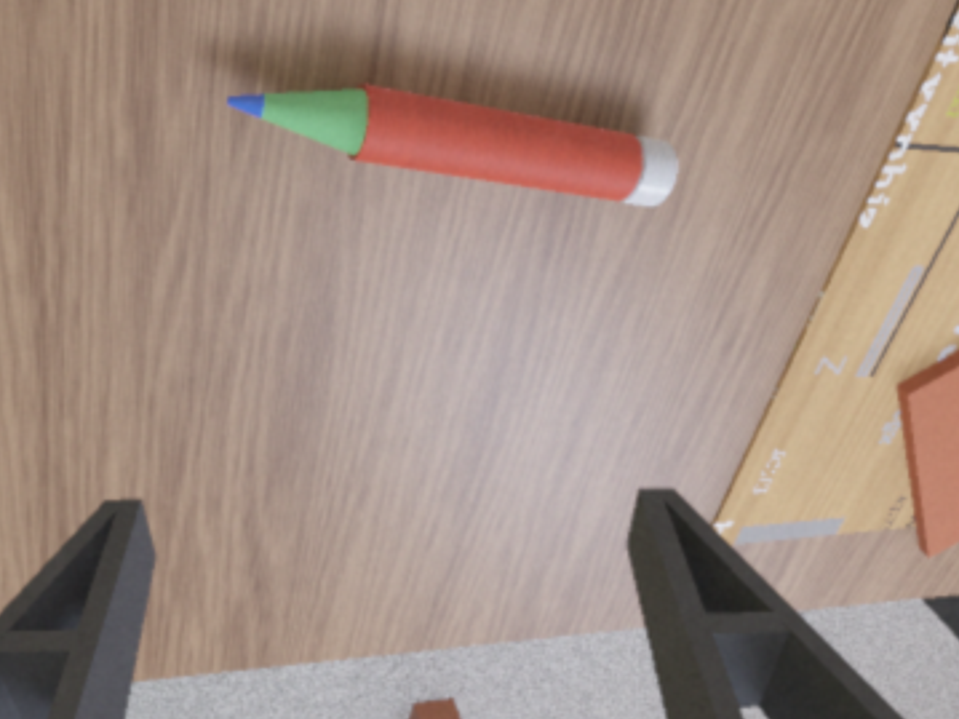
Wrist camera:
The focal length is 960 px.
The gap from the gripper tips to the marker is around 109 mm.
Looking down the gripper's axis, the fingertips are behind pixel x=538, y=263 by 126 mm.
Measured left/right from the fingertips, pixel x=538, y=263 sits 37 mm right.
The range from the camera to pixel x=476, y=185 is 216 mm.
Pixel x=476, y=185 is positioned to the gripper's right.
